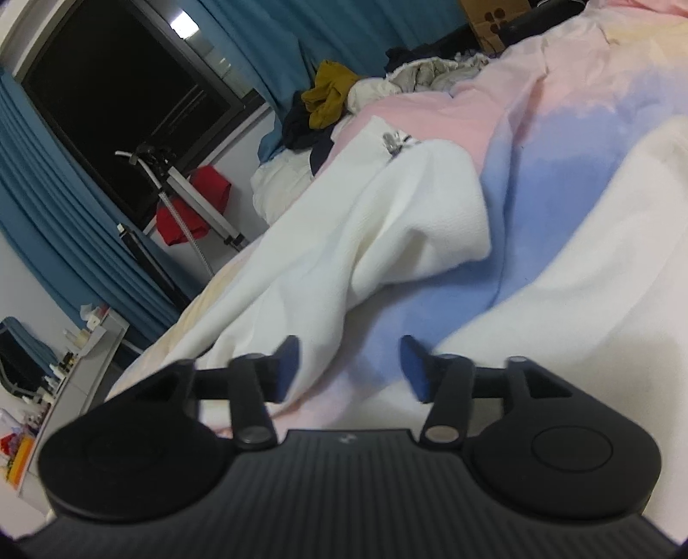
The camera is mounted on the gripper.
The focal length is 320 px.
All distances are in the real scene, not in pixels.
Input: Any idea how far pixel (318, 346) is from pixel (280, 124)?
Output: Approximately 1.260 m
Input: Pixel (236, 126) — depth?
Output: Approximately 1.400 m
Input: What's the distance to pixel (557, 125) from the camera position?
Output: Approximately 0.229 m
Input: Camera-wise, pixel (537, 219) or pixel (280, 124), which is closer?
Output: Pixel (537, 219)
